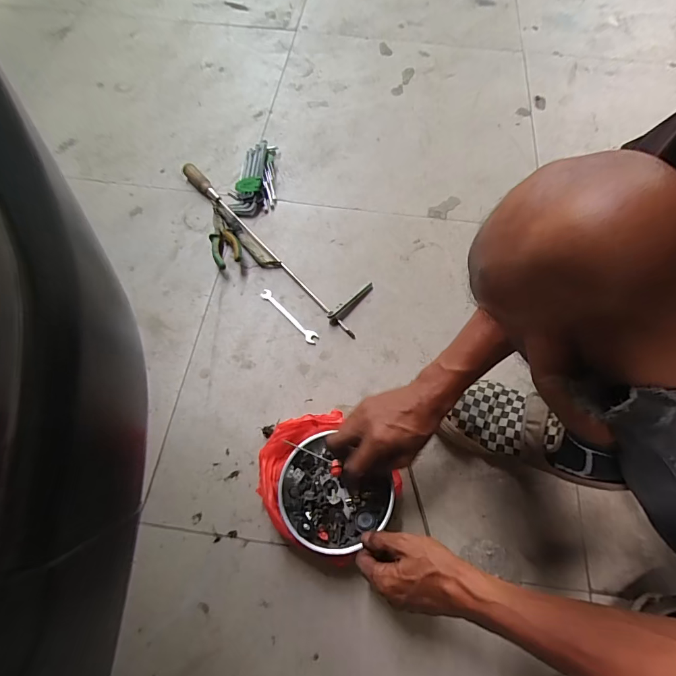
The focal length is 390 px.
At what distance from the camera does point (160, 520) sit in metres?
0.526

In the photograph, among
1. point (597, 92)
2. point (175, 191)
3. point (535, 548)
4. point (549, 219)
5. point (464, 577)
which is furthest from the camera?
point (597, 92)

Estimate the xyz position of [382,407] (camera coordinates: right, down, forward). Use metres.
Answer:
(0.052, 0.081, 0.456)

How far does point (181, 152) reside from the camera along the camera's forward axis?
32.64 inches

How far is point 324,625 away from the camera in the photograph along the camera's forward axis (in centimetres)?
47.9

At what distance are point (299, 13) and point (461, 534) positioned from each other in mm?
1290

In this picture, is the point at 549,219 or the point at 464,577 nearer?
the point at 549,219

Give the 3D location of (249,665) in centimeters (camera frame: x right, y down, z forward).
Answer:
(-10.5, 38.9, 46.2)

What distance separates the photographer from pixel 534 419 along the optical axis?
51.4cm

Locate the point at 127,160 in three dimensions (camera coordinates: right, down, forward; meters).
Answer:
(-0.435, -0.368, 0.805)

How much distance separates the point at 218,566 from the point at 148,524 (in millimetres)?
113

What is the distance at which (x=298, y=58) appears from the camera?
3.143ft

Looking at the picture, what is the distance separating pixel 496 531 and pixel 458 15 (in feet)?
4.074

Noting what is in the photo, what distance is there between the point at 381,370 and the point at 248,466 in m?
0.247

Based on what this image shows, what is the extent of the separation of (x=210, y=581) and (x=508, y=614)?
356 millimetres

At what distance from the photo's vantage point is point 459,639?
476 millimetres

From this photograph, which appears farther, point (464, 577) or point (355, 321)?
point (355, 321)

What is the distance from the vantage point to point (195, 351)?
0.635 metres

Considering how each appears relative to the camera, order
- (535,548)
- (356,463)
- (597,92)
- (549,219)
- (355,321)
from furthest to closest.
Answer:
1. (597,92)
2. (355,321)
3. (535,548)
4. (356,463)
5. (549,219)

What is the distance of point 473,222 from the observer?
0.734m

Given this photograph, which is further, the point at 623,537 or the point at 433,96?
the point at 433,96

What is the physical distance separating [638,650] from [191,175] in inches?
35.17

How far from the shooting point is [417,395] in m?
0.457
